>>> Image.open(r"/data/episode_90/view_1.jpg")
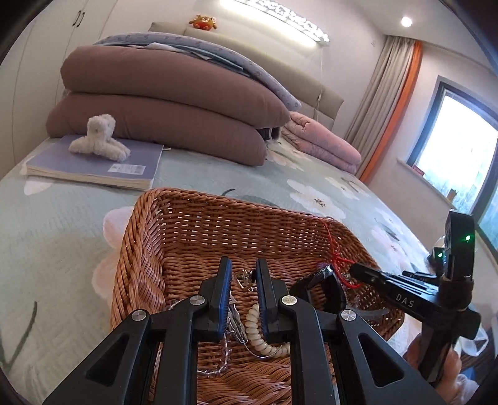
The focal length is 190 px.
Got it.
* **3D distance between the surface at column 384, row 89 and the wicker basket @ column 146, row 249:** 251.7 cm
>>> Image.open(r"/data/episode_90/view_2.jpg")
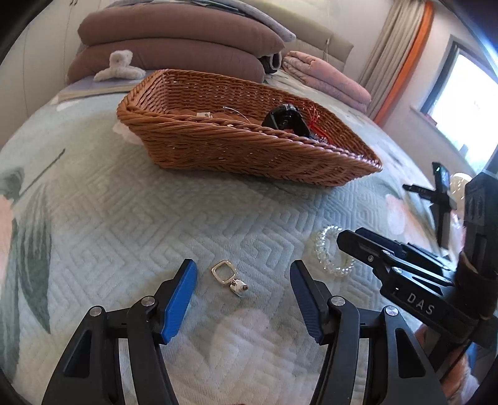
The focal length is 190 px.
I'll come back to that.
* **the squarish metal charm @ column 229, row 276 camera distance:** 12.3 cm
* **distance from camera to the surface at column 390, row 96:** 126.9 cm
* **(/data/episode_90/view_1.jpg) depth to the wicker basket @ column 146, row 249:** 12.9 cm
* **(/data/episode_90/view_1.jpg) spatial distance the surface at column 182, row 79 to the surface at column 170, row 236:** 35.3 cm
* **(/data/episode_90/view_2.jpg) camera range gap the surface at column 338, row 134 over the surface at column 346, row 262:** 9.7 cm
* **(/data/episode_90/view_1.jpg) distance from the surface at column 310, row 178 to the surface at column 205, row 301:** 66.5 cm
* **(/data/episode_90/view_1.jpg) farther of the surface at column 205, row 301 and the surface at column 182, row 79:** the surface at column 182, row 79
